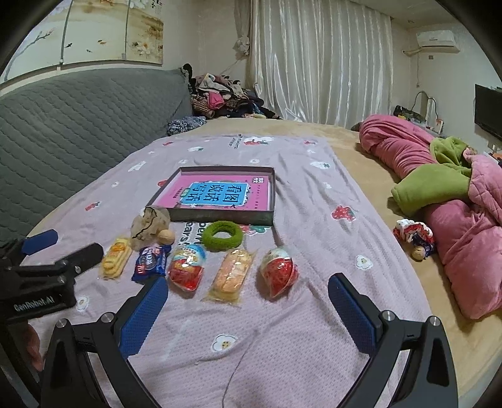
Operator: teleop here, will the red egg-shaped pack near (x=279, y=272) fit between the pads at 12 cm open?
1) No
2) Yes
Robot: 2
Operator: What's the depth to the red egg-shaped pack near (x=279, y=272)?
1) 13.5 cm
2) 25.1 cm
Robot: 2
